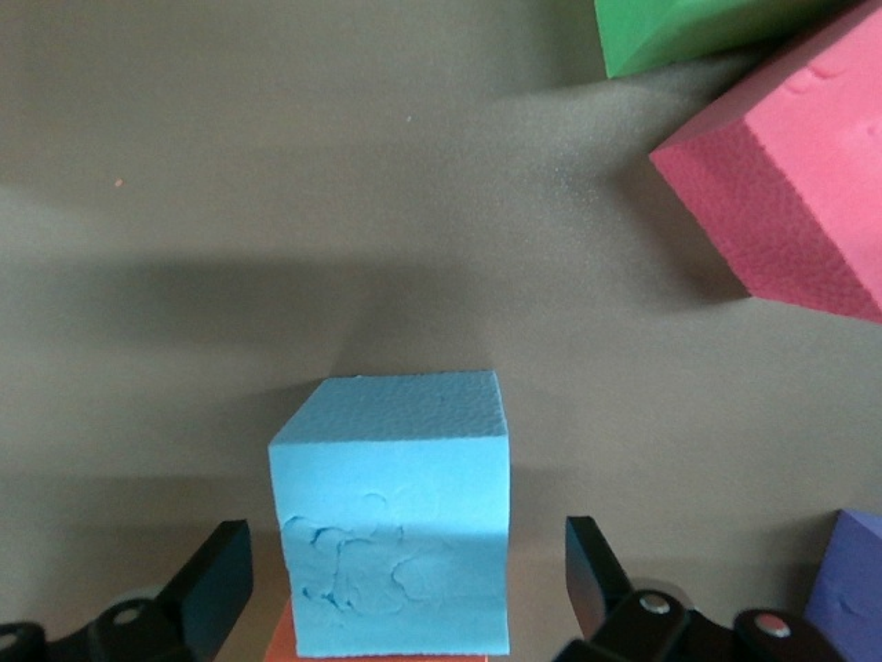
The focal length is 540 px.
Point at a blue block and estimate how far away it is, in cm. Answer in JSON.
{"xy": [394, 510], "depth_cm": 13.0}
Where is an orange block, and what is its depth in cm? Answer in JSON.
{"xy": [284, 637], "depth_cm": 17.4}
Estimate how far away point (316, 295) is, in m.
0.183
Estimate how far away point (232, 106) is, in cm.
17.3
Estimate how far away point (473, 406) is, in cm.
15.0
